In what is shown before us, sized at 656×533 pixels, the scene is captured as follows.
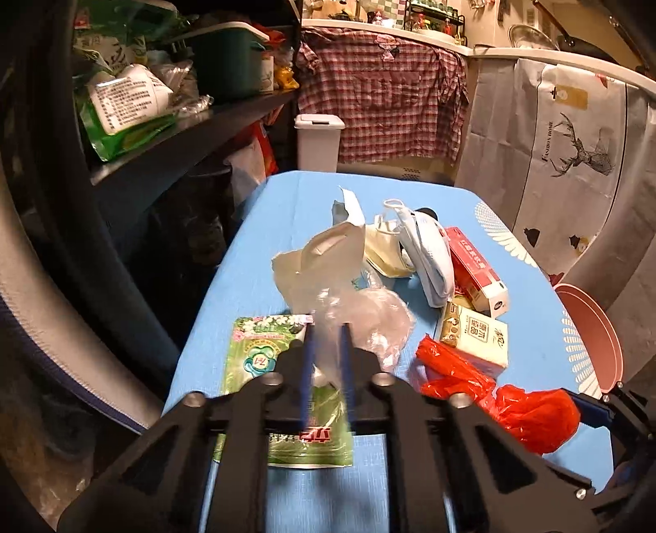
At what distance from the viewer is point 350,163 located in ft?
3.953

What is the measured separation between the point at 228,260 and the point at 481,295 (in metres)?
0.279

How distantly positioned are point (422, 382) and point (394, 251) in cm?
12.9

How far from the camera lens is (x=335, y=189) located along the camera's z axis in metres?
0.436

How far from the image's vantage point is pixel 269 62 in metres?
0.491

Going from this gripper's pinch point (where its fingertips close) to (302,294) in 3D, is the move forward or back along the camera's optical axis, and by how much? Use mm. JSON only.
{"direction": "forward", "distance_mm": 74}

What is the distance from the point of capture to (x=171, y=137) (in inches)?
6.18

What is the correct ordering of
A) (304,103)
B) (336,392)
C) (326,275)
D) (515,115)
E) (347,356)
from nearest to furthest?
(347,356), (336,392), (326,275), (515,115), (304,103)

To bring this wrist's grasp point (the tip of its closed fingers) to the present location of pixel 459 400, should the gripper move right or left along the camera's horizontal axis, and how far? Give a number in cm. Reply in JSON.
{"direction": "right", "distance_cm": 4.2}

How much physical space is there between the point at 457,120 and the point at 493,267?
1045 millimetres

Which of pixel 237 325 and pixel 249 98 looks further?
pixel 249 98

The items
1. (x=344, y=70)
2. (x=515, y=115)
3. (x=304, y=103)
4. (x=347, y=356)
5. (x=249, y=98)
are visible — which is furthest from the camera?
(x=304, y=103)

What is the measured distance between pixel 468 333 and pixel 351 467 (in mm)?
144

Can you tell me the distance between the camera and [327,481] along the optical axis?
0.123 m

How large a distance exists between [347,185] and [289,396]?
43.3cm

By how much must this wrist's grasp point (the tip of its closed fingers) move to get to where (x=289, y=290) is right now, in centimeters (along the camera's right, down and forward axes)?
(-3.2, -1.6, 7.5)

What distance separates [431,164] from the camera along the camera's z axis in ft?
3.987

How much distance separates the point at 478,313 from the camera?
226 millimetres

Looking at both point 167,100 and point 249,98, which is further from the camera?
point 249,98

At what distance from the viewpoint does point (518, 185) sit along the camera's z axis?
2.037 feet

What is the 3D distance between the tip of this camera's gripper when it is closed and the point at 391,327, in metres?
0.057

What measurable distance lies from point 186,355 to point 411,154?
1270 mm

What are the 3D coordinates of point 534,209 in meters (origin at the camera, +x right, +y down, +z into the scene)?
(0.618, -0.173, 0.558)

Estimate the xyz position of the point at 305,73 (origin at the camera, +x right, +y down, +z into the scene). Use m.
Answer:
(-0.101, -0.852, 0.870)

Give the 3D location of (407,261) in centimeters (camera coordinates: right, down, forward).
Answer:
(7.7, -0.6, 23.9)

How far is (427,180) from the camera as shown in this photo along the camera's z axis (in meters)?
1.284
